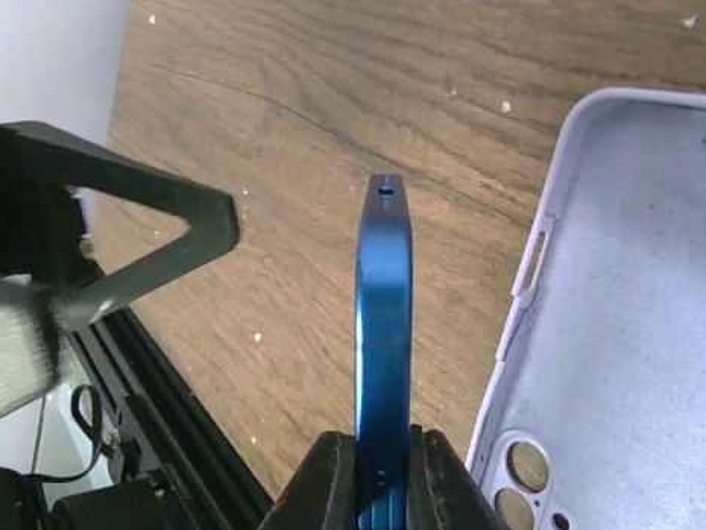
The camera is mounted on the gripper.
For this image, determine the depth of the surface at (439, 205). Roughly 220 mm.
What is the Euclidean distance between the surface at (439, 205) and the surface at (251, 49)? I get 165 mm.
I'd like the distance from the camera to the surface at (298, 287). 288 mm.
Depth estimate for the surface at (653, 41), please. The camera is 161 mm from the surface at (653, 41).
